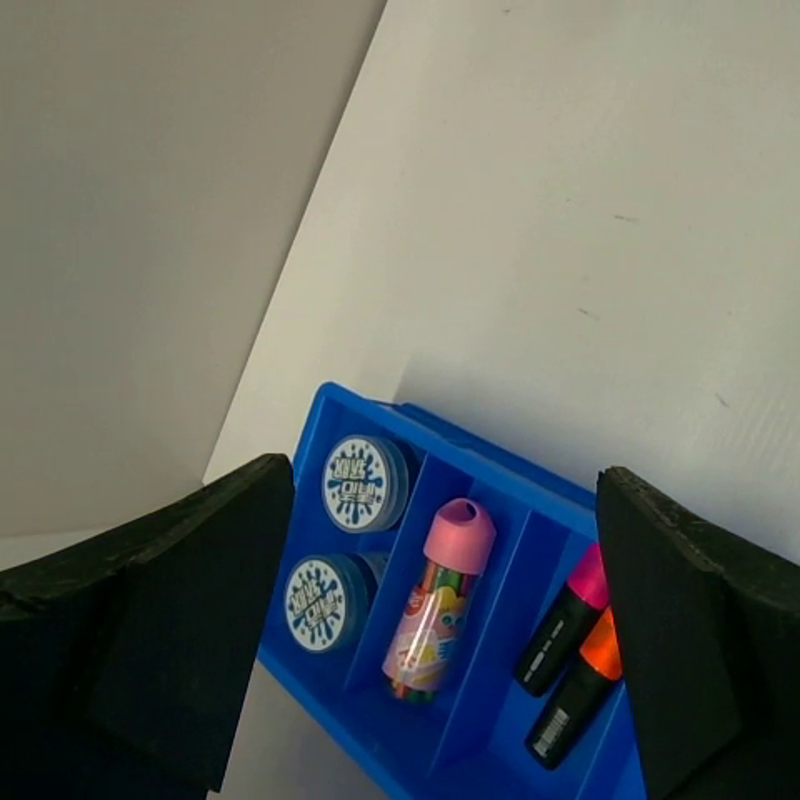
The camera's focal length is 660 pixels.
The separation between the fingertips and the orange highlighter measures 27.0 cm.
In the pointing direction, the distance still to close between the jaws and the blue tray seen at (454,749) is 0.6 cm.
